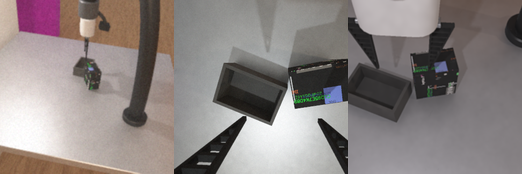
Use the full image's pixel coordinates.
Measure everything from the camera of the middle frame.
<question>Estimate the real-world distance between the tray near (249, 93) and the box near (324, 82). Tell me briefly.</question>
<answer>Estimated: 14.7 cm.</answer>
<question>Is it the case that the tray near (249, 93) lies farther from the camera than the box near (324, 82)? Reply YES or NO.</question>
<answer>YES</answer>
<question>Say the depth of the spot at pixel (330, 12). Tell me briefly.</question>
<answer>About 19.4 cm from the camera.</answer>
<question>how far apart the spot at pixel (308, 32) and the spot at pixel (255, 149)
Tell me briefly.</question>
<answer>About 25.6 cm.</answer>
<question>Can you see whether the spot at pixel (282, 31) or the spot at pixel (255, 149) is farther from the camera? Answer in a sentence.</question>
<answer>The spot at pixel (255, 149), it's more distant.</answer>
